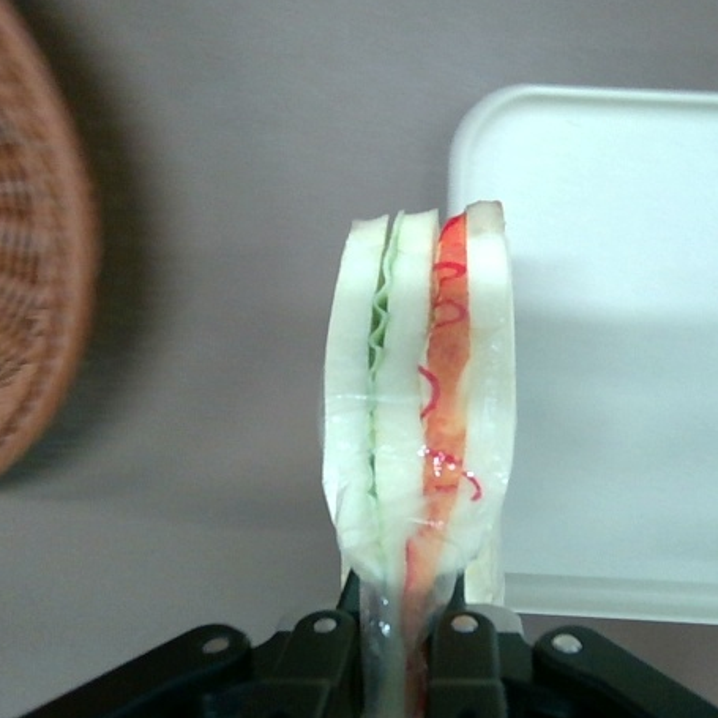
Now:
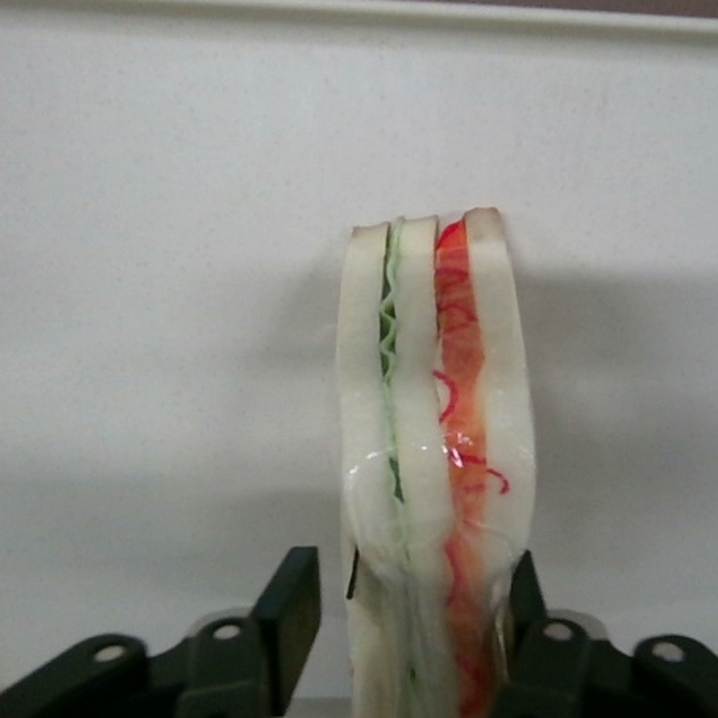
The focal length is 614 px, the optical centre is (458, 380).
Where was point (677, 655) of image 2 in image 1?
on the gripper
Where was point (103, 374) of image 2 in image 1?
[594, 333]
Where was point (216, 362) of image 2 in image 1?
[673, 327]
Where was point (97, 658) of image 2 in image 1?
on the gripper
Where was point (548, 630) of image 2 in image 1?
on the gripper
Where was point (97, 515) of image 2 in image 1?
[564, 433]
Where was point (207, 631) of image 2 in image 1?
on the gripper
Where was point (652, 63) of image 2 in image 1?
out of view
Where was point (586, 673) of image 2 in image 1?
on the gripper
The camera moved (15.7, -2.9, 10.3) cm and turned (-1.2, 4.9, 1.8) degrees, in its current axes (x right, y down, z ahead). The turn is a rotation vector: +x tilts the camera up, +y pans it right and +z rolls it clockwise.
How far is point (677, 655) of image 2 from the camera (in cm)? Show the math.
Same point in image 1: it moves with the camera, so can't triangulate
Estimated depth: about 10.4 cm
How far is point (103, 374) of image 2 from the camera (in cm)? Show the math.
Same point in image 1: (594, 333)
Lens distortion: small
With the camera's turn undone = (594, 333) rotated by (1.2, -4.9, -1.8) degrees = (538, 317)
Disparity in x = 538 - 103 = 435 px
Pixels from centre = 538 - 458 = 80 px
Depth = (focal length * move right - pixels from centre * move ahead) / disparity = (614 * 15.7 - 80 * 10.3) / 435 = (9639.8 - 824) / 435 = 8815.8 / 435 = 20.3 cm
